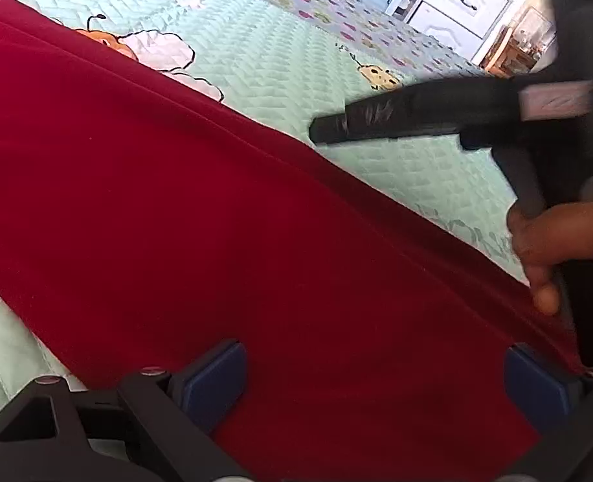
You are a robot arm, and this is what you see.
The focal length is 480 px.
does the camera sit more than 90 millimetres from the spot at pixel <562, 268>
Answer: Yes.
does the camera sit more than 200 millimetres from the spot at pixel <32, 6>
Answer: Yes.
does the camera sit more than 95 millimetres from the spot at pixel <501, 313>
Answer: Yes.
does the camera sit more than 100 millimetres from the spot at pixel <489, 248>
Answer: Yes.
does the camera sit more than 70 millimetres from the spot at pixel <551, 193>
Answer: Yes.
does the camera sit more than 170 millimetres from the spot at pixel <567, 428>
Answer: No.
